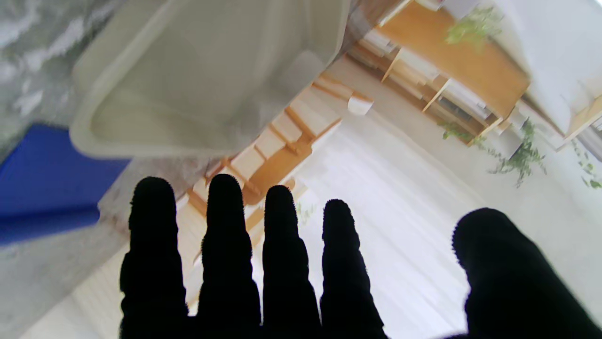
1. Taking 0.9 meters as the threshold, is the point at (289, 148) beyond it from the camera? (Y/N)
N
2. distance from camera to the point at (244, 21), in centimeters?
Approx. 22.9 centimeters
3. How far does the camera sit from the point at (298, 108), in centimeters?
Approx. 57.0 centimeters
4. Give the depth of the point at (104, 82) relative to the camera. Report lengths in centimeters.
Approx. 12.4 centimeters
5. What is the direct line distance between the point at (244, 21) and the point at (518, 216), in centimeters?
Approx. 57.7 centimeters
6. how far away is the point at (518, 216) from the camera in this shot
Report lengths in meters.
Approx. 0.482 meters
